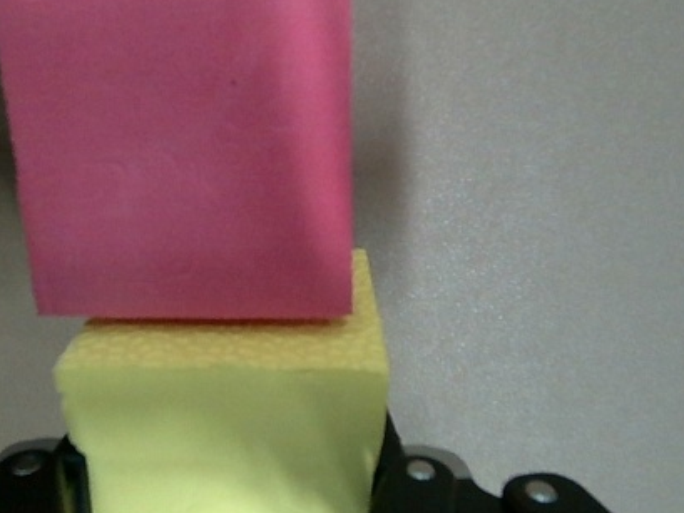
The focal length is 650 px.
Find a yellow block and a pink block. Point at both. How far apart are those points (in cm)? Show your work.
Yellow block: pixel (229, 438), depth ~ 11.7 cm
Pink block: pixel (181, 107), depth ~ 10.6 cm
Offset across the image ~ 5.9 cm
Depth offset = 11.7 - 10.6 = 1.1 cm
Straight-line distance = sqrt(offset across the image**2 + depth offset**2) = sqrt(5.9**2 + 1.1**2) = 6.0 cm
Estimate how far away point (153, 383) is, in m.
0.113
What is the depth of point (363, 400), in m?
0.113
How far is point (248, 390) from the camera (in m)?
0.113
